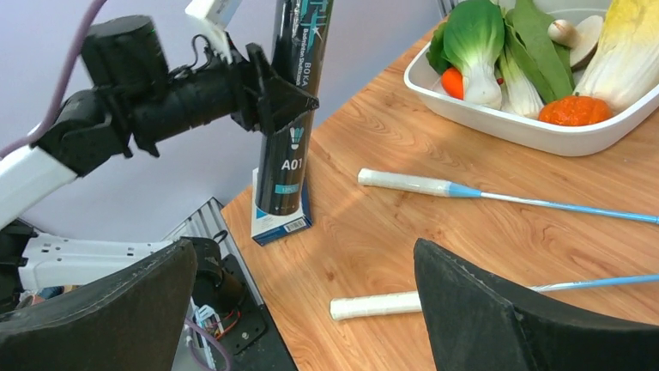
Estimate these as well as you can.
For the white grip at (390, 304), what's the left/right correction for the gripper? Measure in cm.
Right: 11.8 centimetres
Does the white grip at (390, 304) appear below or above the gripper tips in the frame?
Below
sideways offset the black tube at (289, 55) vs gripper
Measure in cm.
Left: 1.3 centimetres
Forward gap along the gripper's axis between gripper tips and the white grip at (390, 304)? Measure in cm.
12.6 centimetres
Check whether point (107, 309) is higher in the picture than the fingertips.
No
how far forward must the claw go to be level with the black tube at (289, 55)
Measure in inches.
12.4 inches
